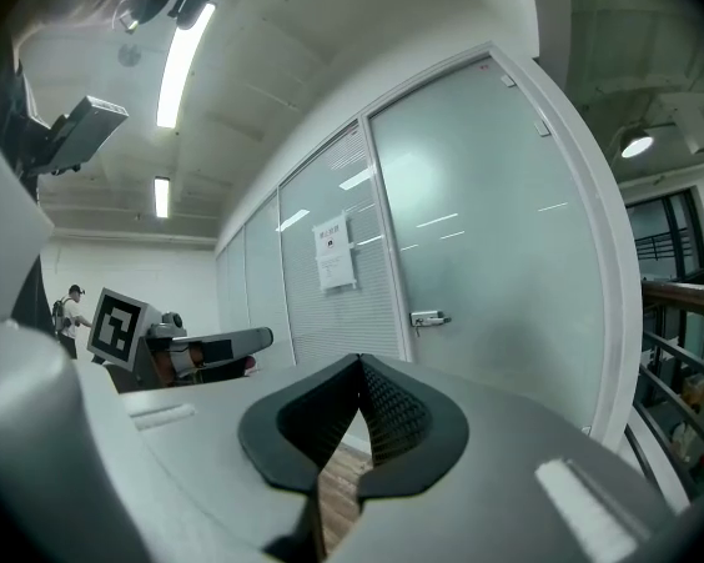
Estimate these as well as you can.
Please report the distance between the lens and the spot at (235, 155). In feet, please.
8.1
Please report the distance between the lens and the spot at (317, 286). In feet, please.
4.4
Please report the distance between the lens and the spot at (438, 276). In feet, please.
2.6
